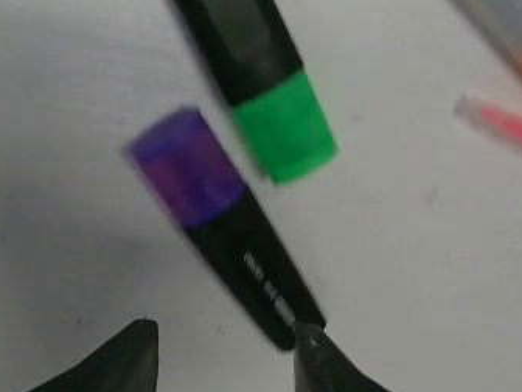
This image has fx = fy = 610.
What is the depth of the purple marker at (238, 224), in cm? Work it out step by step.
Physical size ≈ 2.6 cm
Opposite edges: (199, 252), (262, 209)
Apparent size = √((262 − 199)² + (252 − 209)²) = 76 px
Depth = focal length × physical size / apparent size = 610 × 2.6 / 76 = 20.9 cm
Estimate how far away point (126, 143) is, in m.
0.200
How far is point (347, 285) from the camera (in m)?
0.251
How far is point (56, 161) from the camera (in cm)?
19.7
